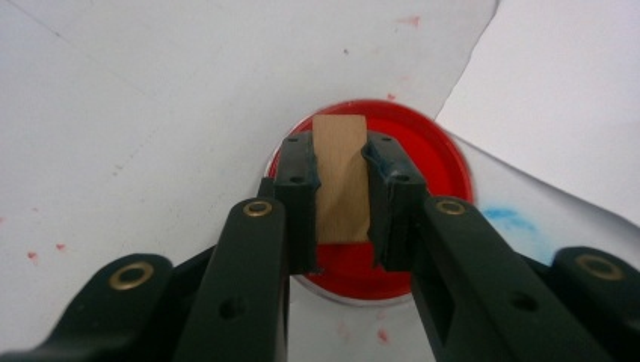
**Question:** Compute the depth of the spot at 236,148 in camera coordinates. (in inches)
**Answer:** I'd say 5.8 inches.

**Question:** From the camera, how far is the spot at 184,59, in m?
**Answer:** Roughly 0.162 meters.

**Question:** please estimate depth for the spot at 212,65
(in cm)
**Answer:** 16.0 centimeters.

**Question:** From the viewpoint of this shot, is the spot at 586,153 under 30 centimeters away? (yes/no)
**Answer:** yes

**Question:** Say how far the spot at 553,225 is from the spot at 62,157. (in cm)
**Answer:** My estimate is 21.4 centimeters.

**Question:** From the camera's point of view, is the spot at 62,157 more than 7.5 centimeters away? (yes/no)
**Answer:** yes

